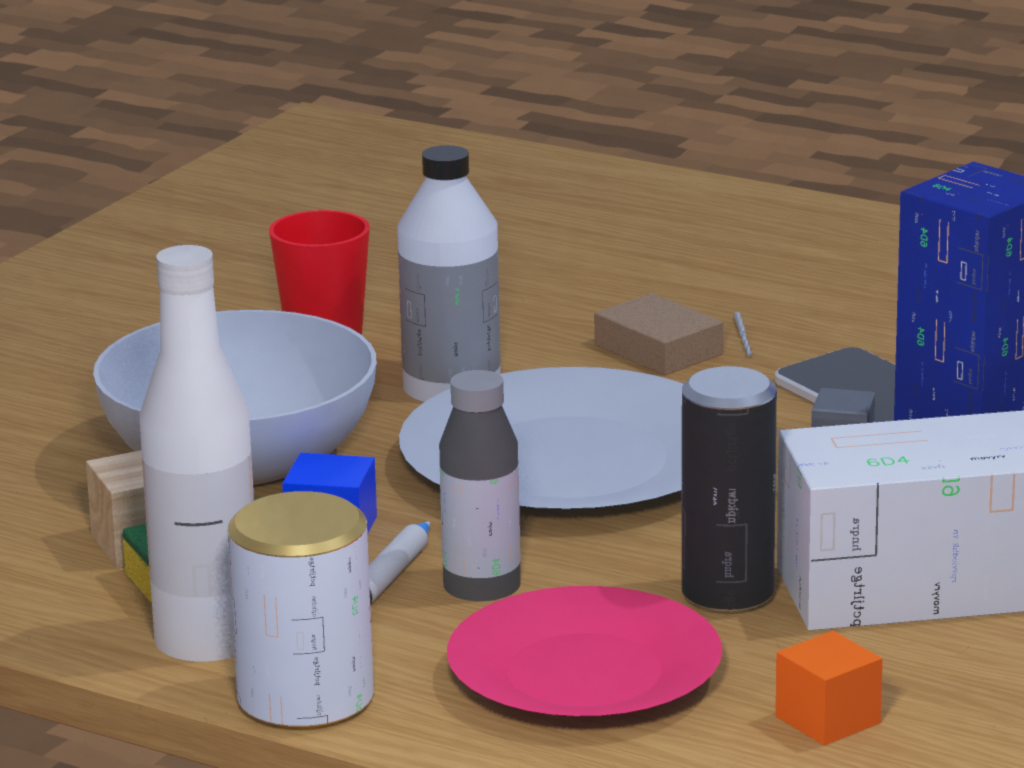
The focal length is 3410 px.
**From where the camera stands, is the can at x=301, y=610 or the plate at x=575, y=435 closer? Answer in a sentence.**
The can is closer to the camera.

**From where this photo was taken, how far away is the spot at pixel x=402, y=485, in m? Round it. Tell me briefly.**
2.1 m.

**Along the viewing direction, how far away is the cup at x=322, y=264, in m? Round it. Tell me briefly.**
2.2 m.

